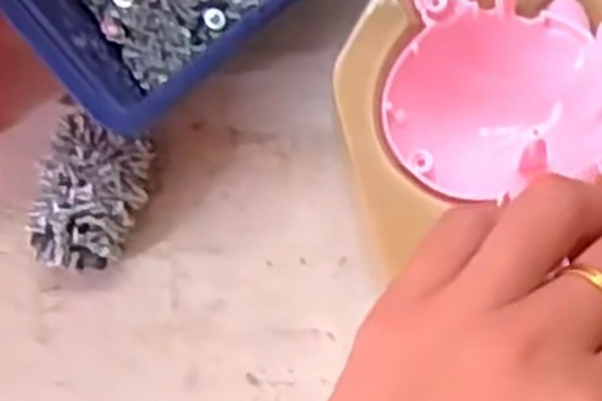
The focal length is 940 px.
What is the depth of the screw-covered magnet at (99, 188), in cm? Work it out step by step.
Edges: (115, 133), (62, 270)
Actual size ≈ 5.0 cm
Size in the image = √((115 - 62)² + (270 - 133)²) = 147 px
Distance = focal length × actual size / size in the image = 940 × 5.0 / 147 = 32.0 cm
